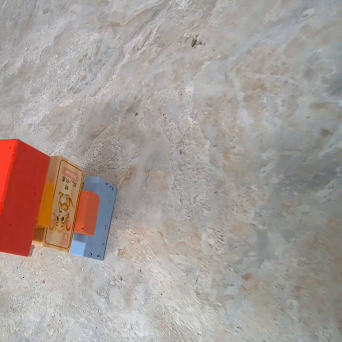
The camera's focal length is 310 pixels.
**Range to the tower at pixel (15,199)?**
About 16.0 cm

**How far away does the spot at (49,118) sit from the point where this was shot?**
About 33.6 cm

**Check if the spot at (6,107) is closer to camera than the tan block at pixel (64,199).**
No

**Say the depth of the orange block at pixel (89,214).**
About 22.4 cm

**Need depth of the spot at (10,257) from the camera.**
About 29.4 cm

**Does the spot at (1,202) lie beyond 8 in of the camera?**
No

